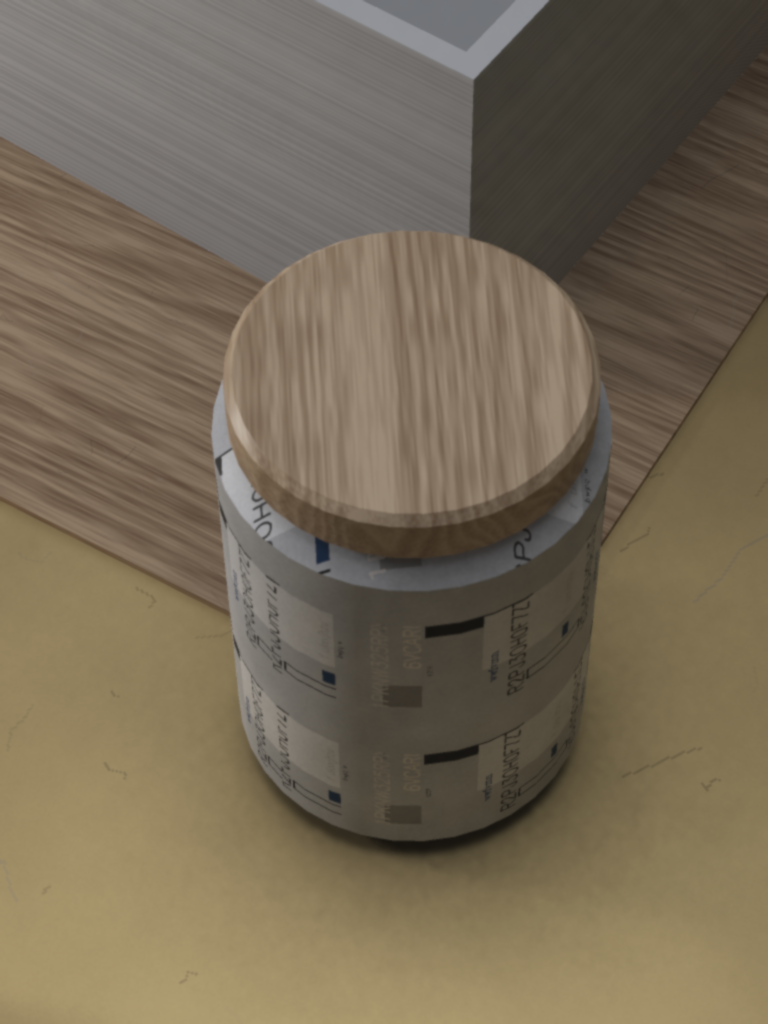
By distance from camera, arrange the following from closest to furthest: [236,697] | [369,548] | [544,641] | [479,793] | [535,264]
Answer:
[369,548] < [544,641] < [479,793] < [236,697] < [535,264]

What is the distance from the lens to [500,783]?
611mm

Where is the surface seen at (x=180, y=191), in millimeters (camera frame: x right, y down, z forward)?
(-57, -90, 727)

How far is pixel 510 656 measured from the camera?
0.56 metres

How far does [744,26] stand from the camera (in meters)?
0.76

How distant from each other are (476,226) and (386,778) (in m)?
0.15

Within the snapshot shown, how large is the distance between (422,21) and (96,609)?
22.8 centimetres

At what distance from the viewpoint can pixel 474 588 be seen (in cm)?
53.6

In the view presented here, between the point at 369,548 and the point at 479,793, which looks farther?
the point at 479,793

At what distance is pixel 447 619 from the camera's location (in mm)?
544

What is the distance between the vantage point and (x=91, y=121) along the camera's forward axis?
2.394 feet

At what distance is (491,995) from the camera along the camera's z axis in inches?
23.95

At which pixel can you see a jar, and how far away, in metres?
(411, 529), 0.522 metres

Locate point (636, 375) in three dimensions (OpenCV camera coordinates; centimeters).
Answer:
(7.0, -3.8, 71.2)

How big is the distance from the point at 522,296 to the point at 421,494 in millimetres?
57

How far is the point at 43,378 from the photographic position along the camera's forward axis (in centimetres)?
71.4

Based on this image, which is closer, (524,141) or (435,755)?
(435,755)

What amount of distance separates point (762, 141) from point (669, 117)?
1.43 inches
